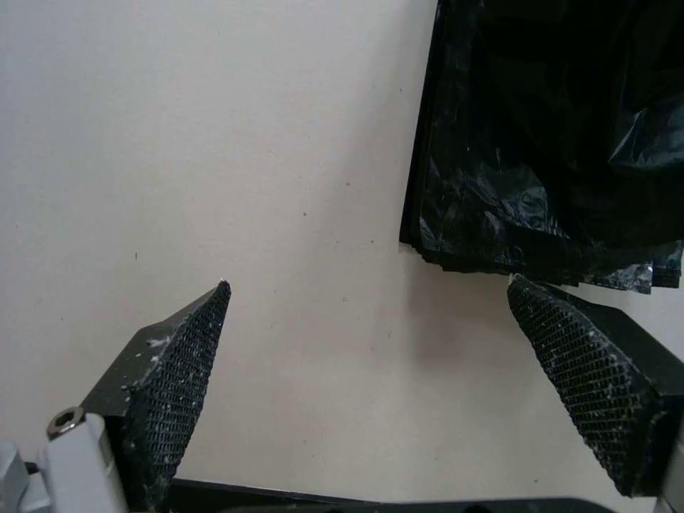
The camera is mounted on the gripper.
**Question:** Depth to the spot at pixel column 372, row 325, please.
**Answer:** 57.8 cm

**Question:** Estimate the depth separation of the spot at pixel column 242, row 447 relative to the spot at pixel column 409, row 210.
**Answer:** 13.1 cm

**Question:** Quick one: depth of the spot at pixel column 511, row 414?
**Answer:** 60.1 cm

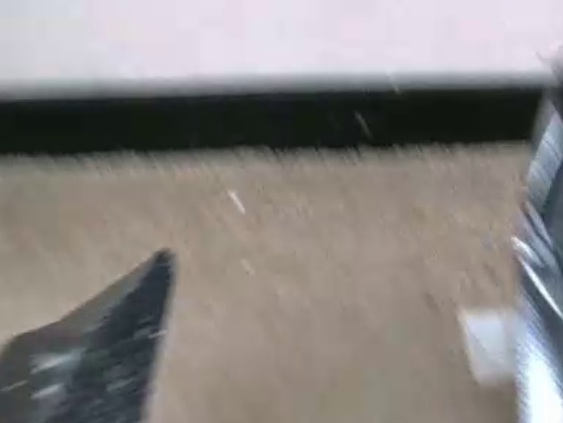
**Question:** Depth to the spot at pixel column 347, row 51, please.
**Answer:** 66.3 cm

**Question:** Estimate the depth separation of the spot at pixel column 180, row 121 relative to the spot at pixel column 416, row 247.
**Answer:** 10.6 cm

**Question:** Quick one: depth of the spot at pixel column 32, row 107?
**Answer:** 71.7 cm

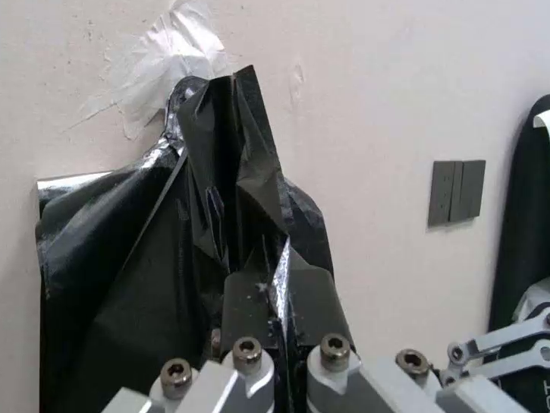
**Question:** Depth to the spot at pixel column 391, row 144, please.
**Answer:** 56.8 cm

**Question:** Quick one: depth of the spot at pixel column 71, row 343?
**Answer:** 28.5 cm

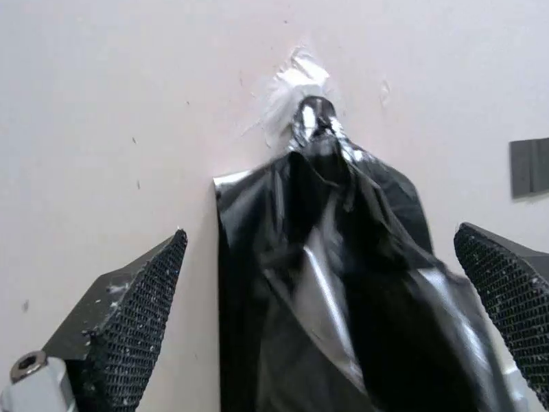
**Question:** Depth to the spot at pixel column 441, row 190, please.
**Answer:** 58.2 cm

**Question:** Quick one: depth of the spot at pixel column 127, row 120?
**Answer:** 42.6 cm

